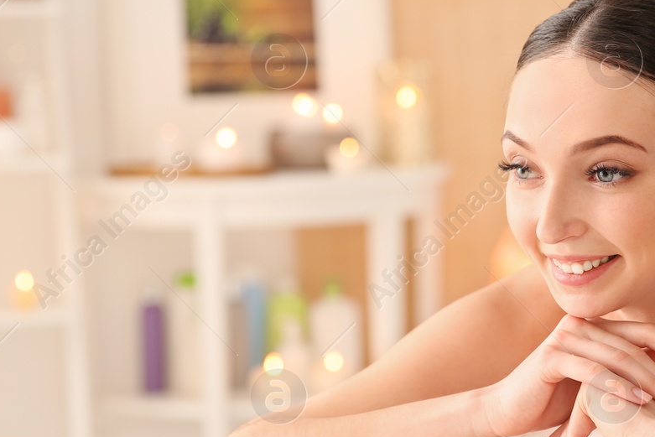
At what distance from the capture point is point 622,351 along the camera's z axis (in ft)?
3.51

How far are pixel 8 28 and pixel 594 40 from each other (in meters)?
2.13

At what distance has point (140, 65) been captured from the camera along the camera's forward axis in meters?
3.05

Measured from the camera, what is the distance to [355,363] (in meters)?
3.06

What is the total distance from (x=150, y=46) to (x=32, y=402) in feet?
2.98

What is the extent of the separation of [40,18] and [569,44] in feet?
6.67

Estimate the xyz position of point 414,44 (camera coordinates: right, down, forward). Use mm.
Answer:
(233, -464, 3306)

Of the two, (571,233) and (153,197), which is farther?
(153,197)

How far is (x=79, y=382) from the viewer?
9.47ft

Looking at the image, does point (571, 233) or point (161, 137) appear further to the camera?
point (161, 137)

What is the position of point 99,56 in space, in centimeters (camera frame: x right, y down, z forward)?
(-55, -39, 308)

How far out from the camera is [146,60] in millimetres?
3058

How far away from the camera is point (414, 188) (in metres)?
2.98

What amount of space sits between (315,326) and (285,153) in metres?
0.43

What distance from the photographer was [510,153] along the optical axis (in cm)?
108

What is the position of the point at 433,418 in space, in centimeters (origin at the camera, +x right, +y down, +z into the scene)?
(10, 19, 116)

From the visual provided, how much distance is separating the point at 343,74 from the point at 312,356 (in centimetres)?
72

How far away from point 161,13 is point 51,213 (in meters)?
0.55

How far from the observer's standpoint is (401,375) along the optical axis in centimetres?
128

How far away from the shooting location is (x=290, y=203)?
282 centimetres
